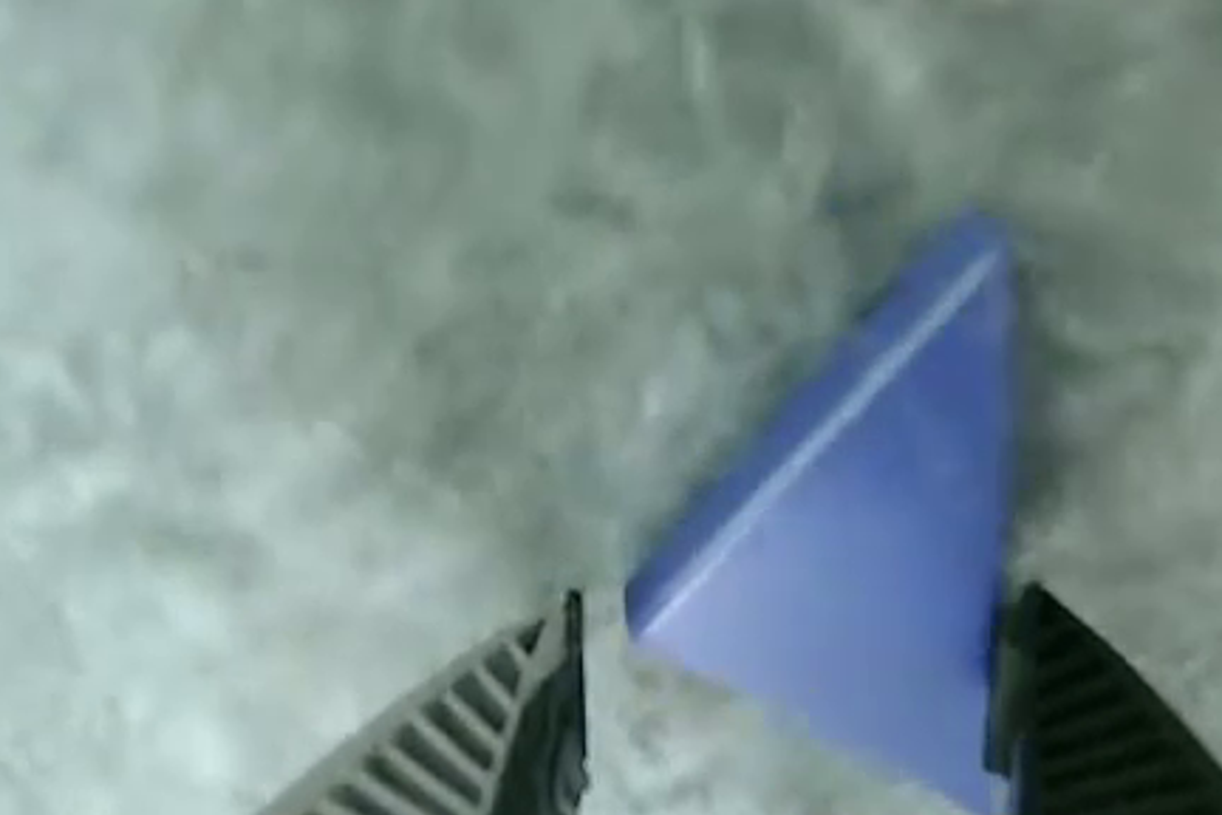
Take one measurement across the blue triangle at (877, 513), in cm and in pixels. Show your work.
True size ≈ 2.9 cm
Opposite edges: (684, 504), (1012, 520)
Size in the image = sqrt((1012 - 684)^2 + (520 - 504)^2) = 328 px
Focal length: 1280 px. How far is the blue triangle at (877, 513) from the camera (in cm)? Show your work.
Distance from the camera = focal length * true size / size in the image = 1280 * 2.9 / 328 = 11.3 cm
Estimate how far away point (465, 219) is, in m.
0.100
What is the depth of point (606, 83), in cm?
9.5
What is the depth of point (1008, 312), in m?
0.106
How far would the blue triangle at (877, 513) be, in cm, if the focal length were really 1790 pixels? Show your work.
Distance from the camera = focal length * true size / size in the image = 1790 * 2.9 / 328 = 15.8 cm
